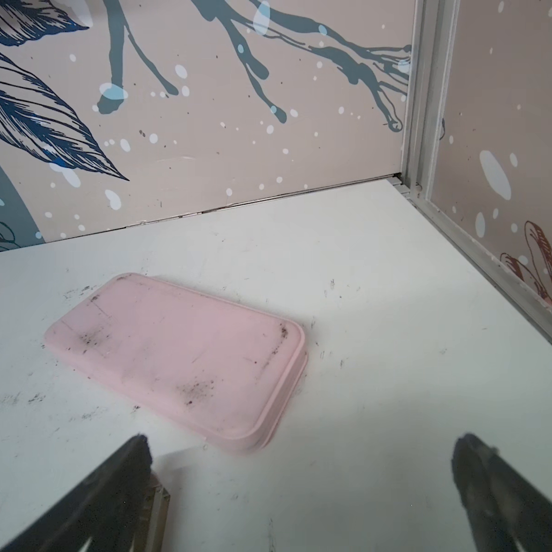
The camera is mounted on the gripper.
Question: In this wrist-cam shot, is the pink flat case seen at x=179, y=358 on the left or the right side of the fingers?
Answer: left

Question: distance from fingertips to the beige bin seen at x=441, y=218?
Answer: I can't see the beige bin here.

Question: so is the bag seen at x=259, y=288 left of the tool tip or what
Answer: No bag in view, so I can't say.

